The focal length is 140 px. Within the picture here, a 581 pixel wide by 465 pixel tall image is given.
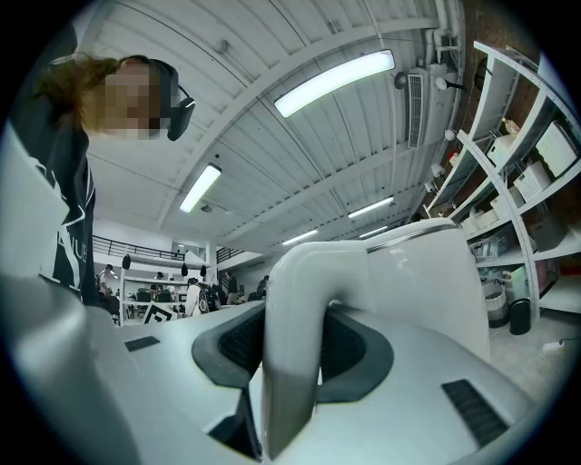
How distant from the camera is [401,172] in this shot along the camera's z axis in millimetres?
2533

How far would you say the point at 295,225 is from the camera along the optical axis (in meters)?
4.274

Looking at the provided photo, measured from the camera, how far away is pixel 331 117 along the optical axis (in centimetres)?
146.0

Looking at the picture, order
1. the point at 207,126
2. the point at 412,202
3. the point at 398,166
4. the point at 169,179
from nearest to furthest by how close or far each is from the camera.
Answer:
1. the point at 207,126
2. the point at 169,179
3. the point at 398,166
4. the point at 412,202

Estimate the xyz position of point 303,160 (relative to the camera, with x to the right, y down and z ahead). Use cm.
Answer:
(18.4, -121.1, 209.7)

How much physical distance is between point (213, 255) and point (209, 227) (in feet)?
2.711

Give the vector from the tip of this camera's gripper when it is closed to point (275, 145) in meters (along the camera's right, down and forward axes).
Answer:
(-0.237, -1.318, 1.658)

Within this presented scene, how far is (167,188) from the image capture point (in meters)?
1.903

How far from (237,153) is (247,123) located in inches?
19.53

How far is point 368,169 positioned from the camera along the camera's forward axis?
7.178 feet

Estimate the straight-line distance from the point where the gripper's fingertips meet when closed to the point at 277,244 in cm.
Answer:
498.5

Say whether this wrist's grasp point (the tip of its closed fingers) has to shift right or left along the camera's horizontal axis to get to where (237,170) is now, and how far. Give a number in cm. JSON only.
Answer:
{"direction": "left", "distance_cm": 89.0}

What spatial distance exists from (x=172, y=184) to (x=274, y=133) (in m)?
1.968

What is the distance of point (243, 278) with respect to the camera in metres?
5.055

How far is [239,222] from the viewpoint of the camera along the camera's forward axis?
11.624 ft

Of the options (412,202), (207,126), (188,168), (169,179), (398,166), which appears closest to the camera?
(207,126)

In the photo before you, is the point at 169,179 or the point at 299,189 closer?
the point at 169,179

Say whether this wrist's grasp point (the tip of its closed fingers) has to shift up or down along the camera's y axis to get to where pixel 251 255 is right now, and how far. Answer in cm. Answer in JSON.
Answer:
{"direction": "down", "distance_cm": 73.9}

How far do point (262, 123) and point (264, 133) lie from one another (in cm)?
14.6

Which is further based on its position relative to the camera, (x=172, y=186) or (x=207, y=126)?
(x=172, y=186)

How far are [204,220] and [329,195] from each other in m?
3.137

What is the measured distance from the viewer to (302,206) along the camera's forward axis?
332.4 centimetres

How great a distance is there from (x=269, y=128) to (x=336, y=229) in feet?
13.863

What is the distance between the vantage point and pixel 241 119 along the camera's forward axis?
51.85 inches

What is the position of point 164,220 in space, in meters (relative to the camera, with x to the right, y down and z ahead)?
(-3.140, -0.332, 2.642)

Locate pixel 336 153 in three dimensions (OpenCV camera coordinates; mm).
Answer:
(733, -1334, 2045)
